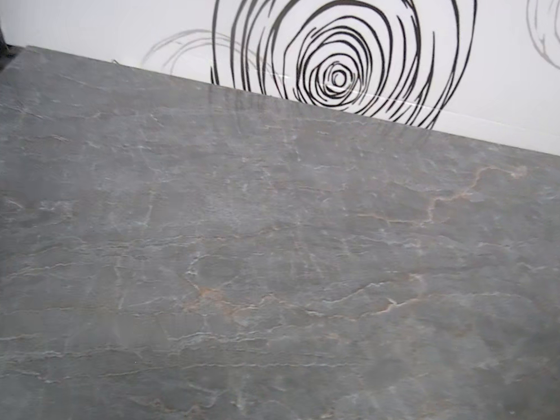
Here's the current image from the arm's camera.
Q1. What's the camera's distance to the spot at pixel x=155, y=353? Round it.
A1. About 23 cm

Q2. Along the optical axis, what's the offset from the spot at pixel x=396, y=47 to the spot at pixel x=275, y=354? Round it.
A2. About -21 cm

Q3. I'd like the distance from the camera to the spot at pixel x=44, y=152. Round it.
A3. About 34 cm

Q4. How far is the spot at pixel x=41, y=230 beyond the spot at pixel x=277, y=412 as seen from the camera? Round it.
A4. About 5 cm

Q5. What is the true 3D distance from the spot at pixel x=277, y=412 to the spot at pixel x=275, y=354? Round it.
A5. About 4 cm

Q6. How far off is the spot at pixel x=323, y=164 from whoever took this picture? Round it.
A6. About 42 cm

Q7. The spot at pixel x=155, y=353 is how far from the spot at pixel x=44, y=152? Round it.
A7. About 22 cm

